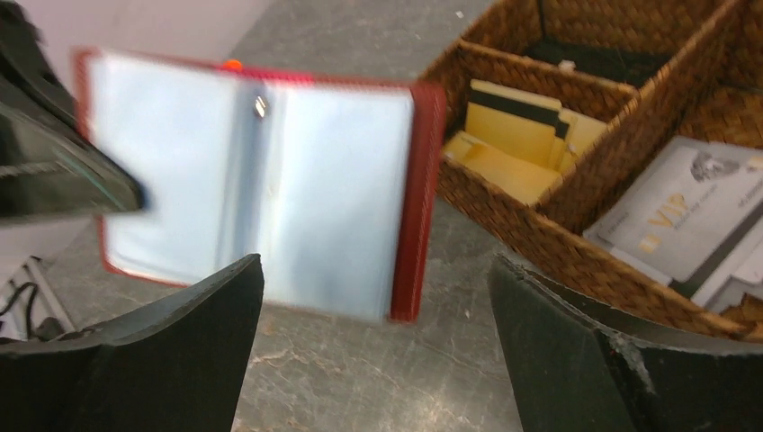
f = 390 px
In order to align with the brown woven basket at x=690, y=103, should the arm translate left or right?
right
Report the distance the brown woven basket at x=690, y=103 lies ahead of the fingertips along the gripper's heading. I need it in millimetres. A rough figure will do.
145
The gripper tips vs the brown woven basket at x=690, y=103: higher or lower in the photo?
lower
